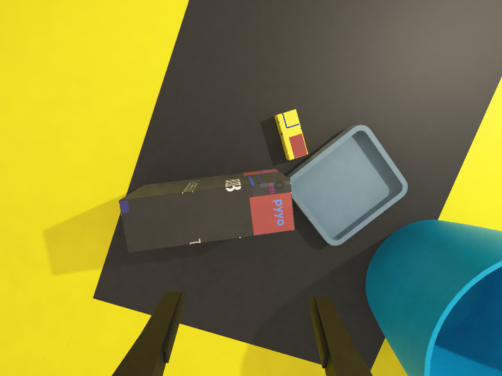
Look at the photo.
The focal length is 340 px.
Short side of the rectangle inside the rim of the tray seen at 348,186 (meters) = 0.091
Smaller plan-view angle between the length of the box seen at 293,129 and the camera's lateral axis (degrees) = 73
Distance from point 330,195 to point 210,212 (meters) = 0.166
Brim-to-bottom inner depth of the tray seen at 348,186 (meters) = 0.013
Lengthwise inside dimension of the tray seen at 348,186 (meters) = 0.106
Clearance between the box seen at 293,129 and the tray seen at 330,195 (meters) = 0.008
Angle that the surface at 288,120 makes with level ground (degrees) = 0
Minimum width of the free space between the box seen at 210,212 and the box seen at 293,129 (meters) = 0.018
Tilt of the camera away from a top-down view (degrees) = 10
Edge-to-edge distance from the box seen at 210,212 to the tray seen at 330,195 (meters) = 0.009
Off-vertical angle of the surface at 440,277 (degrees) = 4
